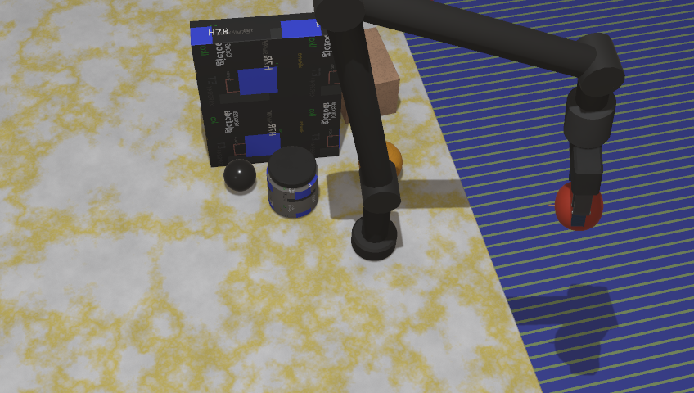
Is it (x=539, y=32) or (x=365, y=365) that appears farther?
(x=365, y=365)

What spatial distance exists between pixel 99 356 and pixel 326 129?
530 mm

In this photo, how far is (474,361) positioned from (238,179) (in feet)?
1.628

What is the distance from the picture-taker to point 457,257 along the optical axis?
56.92 inches

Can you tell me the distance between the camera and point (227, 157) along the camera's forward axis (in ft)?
4.979

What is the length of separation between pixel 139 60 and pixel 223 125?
1.115 feet

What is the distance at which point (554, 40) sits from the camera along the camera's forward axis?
43.21 inches

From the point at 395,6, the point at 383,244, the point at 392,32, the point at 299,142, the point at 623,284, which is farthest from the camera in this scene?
the point at 623,284

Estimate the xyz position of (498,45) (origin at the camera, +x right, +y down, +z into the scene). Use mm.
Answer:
(189, -188, 1066)

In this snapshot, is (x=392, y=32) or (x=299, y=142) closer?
(x=299, y=142)

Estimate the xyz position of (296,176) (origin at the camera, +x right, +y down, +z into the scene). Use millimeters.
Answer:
(-83, -33, 1405)

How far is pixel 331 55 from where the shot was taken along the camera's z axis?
1.342 meters

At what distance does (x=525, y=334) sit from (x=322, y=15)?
4.629ft

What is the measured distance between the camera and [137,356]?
132.5 centimetres

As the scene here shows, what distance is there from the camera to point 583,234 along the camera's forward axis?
7.731 ft

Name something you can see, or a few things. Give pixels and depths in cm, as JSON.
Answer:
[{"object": "box", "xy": [266, 87], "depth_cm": 138.1}]

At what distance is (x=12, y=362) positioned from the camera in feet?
4.307

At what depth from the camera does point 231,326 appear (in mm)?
1359
